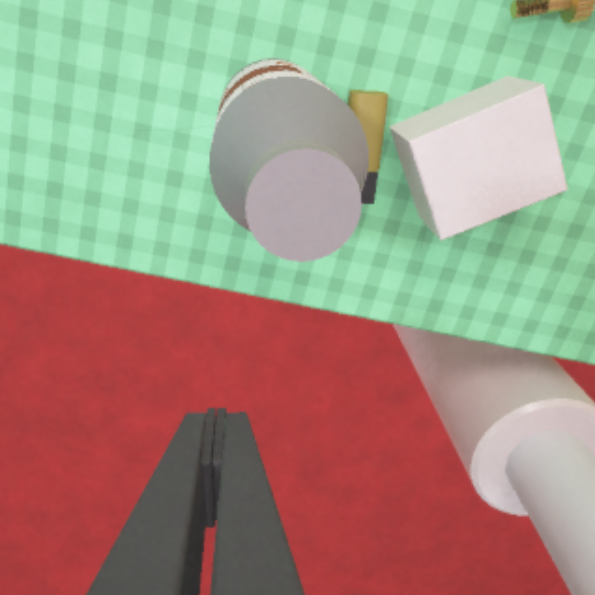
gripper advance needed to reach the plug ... 19.6 cm
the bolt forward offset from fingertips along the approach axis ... 20.2 cm
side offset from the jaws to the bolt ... 14.5 cm right
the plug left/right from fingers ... 6.3 cm right
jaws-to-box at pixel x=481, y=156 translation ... 10.8 cm right / 1.9 cm up / 17.2 cm forward
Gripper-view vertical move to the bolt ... up
